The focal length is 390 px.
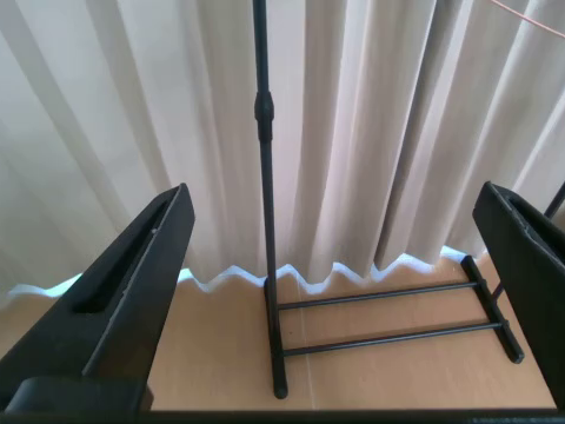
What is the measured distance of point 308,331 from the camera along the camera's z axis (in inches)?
50.57

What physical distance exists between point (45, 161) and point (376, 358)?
43.32 inches

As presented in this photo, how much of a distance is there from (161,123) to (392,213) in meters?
0.704

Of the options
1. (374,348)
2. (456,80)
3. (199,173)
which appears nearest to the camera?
(456,80)

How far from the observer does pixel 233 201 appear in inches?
45.90

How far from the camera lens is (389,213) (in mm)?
1180

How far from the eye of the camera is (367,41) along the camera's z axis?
2.792 feet

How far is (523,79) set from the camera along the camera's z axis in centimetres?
95.8

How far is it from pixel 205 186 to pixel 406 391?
0.855 meters

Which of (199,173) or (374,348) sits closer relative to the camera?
(199,173)

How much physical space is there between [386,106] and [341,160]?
196 millimetres

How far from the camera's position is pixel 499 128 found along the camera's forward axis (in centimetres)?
107.4

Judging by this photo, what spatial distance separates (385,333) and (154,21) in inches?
43.31

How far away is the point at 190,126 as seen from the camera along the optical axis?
96.5cm

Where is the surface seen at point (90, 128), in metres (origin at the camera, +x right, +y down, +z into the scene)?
(-0.458, -0.199, 0.951)

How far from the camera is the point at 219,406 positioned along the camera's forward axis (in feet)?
3.704

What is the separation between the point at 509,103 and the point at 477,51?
234 mm

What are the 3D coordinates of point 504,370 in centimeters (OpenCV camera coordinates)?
(69.9, 50.0, 116.5)

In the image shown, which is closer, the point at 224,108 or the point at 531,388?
the point at 224,108

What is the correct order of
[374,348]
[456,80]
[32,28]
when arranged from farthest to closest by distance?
[374,348], [456,80], [32,28]

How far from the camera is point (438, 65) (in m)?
0.832

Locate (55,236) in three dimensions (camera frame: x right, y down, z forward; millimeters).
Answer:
(-703, 75, 1244)
